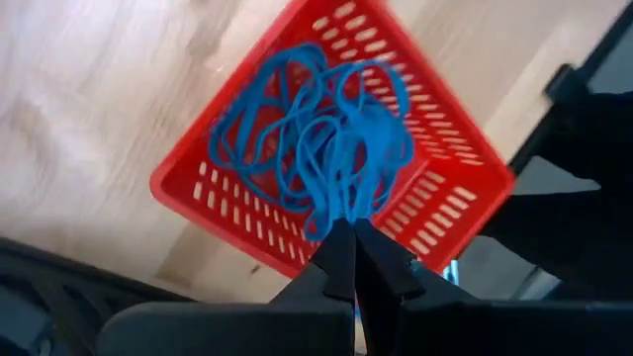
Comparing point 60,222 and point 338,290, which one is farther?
point 60,222

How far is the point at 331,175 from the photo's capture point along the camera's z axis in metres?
0.172

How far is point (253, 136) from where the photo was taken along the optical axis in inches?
6.97

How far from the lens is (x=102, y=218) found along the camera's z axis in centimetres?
16.8

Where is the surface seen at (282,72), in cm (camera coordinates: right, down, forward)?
(-1.9, -5.7, 16.7)

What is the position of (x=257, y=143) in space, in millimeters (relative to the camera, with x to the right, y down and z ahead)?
(-33, -20, 171)

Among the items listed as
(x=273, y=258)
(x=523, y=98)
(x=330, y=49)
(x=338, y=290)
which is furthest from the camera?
(x=523, y=98)

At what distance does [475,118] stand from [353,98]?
0.103 m

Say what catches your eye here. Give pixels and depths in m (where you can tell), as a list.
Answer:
- basket (465, 188): 0.193 m
- blue rubber band (341, 148)

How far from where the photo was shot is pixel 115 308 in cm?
15.9

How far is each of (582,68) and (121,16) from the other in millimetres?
308

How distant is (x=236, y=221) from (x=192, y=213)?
2.6 cm

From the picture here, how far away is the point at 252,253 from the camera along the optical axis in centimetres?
13.8

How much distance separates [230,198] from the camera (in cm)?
15.9

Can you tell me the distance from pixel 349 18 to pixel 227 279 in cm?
16.5

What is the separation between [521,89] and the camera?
0.755ft

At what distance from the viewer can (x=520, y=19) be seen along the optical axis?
21.1 cm

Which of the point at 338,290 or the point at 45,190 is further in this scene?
the point at 45,190
